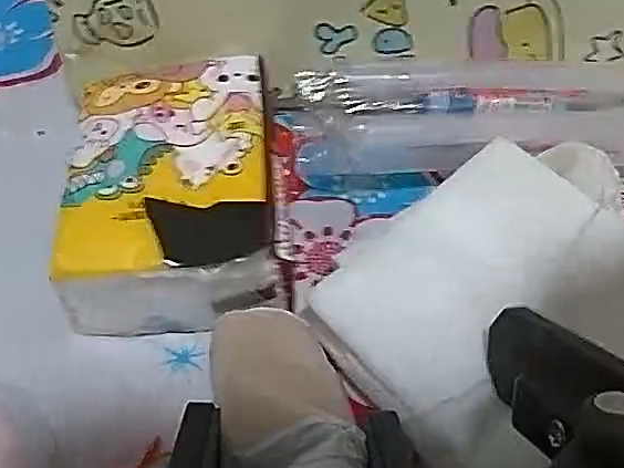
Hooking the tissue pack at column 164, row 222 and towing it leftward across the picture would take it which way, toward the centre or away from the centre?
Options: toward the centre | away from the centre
away from the centre
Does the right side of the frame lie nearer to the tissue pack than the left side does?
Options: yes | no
no
